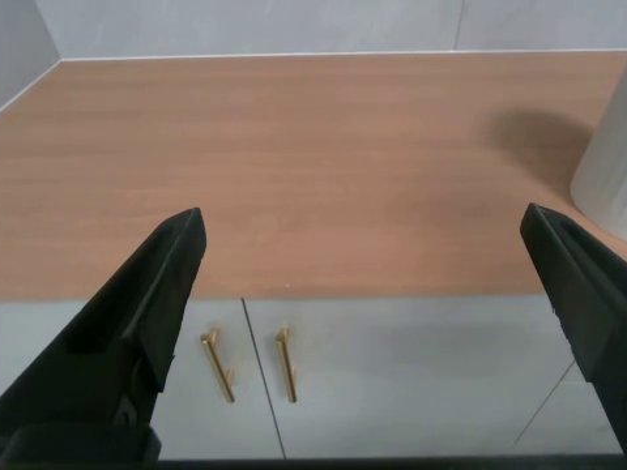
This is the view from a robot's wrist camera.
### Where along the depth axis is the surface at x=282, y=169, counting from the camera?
Approx. 55.1 centimeters

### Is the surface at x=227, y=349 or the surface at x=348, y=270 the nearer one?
The surface at x=348, y=270

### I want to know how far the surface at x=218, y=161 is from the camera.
Approx. 56.9 centimeters

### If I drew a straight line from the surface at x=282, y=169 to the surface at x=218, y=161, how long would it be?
Approx. 8.8 centimeters

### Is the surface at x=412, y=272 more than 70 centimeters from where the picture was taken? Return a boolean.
False

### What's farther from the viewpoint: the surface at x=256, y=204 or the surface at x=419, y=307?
The surface at x=256, y=204

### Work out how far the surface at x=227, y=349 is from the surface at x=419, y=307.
Approx. 22.5 centimeters

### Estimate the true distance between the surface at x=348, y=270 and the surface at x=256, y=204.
Approx. 14.6 centimeters

